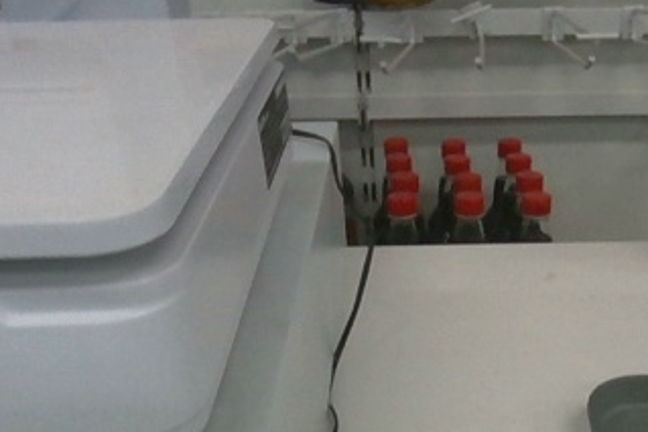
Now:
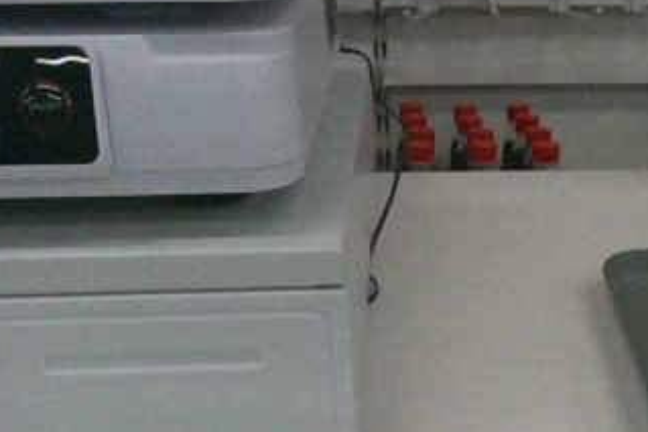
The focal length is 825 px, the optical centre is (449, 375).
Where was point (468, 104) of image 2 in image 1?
[456, 139]
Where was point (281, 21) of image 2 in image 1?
[168, 257]
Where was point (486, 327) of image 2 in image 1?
out of view
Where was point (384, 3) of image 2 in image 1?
[366, 35]
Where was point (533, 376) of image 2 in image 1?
out of view
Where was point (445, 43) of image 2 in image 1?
[433, 74]
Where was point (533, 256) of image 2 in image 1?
[513, 369]
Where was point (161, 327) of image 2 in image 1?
out of view
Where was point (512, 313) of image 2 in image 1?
out of view
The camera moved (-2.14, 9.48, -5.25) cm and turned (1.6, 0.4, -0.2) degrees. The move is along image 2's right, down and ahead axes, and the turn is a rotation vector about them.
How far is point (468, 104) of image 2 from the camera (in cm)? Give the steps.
Same point in image 1: (456, 139)
Lens distortion: small
With the camera's turn undone = (456, 139) rotated by (-1.6, -0.4, 0.2) degrees = (451, 164)
Parallax in y = 164 − 104 = 60 px
Pixels from centre = 164 − 375 = -211 px
Depth = (focal length × move down − pixels from centre × move ahead) / parallax = (825 × 9.48 − (-211) × (-5.25)) / 60 = (7821 − 1107.75) / 60 = 6713.25 / 60 = 111.9 cm
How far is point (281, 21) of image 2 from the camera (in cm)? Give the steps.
Same point in image 1: (168, 257)
Lens distortion: small
With the camera's turn undone = (168, 257) rotated by (-1.6, -0.4, 0.2) degrees = (163, 279)
Parallax in y = 279 − 21 = 258 px
Pixels from centre = 279 − 375 = -96 px
Depth = (focal length × move down − pixels from centre × move ahead) / parallax = (825 × 9.48 − (-96) × (-5.25)) / 258 = (7821 − 504) / 258 = 7317 / 258 = 28.4 cm
